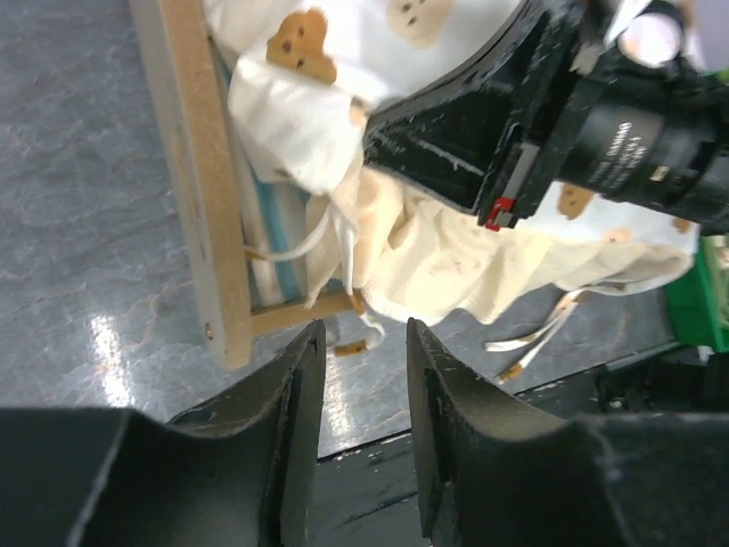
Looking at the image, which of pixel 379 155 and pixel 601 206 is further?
pixel 601 206

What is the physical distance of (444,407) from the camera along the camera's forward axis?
83mm

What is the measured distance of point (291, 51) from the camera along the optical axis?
0.663 feet

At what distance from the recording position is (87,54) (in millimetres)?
364

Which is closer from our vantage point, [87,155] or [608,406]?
[87,155]

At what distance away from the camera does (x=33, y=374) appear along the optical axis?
1.091 ft

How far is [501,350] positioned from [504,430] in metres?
0.46

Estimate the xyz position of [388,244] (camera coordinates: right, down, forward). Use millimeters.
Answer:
(10, -18, 267)

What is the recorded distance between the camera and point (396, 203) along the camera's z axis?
0.26m

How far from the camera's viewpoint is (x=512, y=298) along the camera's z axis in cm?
35.0

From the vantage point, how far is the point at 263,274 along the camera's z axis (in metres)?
0.29

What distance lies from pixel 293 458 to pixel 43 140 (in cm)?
38.1

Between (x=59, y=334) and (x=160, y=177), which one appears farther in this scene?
(x=160, y=177)

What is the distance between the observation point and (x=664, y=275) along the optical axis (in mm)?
440

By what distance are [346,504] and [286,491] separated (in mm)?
374

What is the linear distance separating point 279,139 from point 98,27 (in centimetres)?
29.1

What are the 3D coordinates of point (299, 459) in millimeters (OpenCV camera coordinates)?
(-16, 40, 97)
